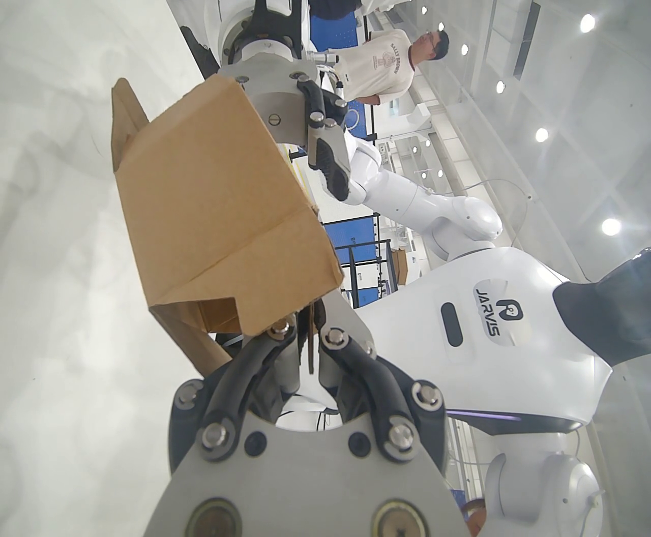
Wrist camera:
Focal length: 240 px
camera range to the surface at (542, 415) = 29.7 centimetres.
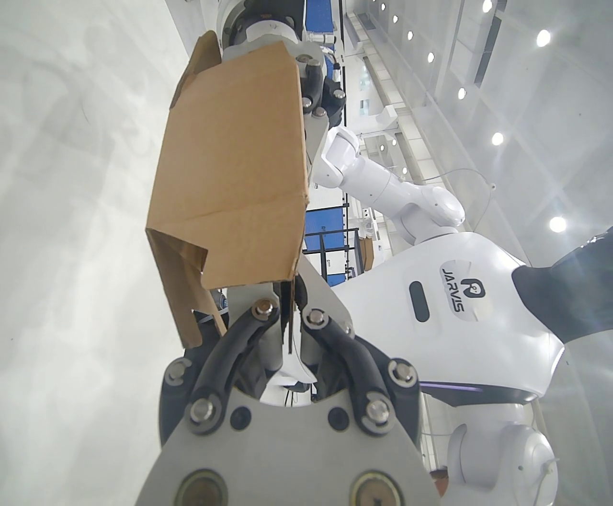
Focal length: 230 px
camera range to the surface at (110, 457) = 23.1 centimetres.
